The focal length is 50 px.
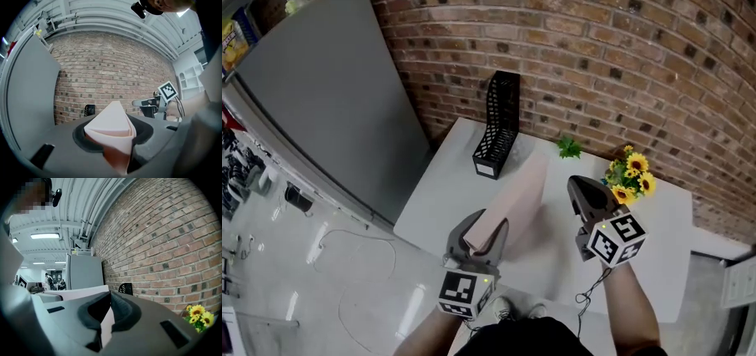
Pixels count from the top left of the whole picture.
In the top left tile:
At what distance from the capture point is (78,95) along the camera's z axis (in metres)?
0.529

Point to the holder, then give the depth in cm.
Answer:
(89,110), 52.2 cm

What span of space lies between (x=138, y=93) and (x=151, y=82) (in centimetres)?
36.6

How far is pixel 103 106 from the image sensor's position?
0.566 m

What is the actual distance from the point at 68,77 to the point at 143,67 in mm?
1143

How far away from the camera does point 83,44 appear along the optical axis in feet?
2.154

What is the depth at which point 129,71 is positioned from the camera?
0.723 m

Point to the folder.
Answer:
(112, 126)

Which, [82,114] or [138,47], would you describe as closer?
[82,114]

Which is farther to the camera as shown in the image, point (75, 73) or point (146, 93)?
point (146, 93)

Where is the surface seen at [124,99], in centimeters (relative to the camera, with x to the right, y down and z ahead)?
(16.0, 13.8, 63.3)

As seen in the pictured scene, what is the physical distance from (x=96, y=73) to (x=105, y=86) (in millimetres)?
194

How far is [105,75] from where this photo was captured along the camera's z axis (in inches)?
25.15

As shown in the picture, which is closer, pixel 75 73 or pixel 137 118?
pixel 137 118

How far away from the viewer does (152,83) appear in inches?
31.21

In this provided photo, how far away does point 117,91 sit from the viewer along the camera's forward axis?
63.0 centimetres

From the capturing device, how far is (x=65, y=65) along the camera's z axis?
0.548 m

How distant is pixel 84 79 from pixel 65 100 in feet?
1.121

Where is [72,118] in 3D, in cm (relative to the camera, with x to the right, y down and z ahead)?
(-44.7, 34.5, 46.8)
